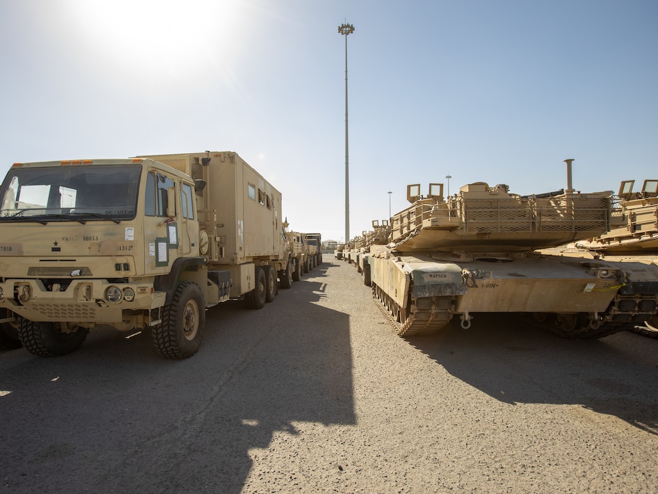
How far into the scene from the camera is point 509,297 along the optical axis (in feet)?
17.9

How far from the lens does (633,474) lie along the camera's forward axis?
2.76 m

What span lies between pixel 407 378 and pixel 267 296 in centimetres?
650

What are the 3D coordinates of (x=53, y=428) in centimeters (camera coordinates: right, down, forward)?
(-246, 162, 344)

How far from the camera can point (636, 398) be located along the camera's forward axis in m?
4.06

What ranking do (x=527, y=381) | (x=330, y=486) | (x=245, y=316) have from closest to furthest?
1. (x=330, y=486)
2. (x=527, y=381)
3. (x=245, y=316)

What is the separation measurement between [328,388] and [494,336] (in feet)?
12.1

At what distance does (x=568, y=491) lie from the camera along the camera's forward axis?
258 cm

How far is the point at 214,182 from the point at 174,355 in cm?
358

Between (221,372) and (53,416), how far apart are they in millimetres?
1781

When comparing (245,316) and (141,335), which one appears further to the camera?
(245,316)

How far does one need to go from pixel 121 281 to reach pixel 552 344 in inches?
247

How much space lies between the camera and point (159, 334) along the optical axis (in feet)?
16.7

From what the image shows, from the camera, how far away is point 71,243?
451 centimetres

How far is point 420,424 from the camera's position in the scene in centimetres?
351

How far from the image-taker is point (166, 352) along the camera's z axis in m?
5.20

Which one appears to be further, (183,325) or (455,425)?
(183,325)

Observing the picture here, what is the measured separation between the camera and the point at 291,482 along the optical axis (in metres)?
2.67

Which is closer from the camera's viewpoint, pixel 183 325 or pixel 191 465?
pixel 191 465

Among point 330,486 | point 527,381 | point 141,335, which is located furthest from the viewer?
point 141,335

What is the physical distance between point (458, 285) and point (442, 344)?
4.74ft

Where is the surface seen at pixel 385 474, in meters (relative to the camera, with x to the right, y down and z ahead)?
(0.40, 1.61, 2.75)

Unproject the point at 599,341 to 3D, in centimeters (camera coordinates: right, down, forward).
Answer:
(441, 154, 638)
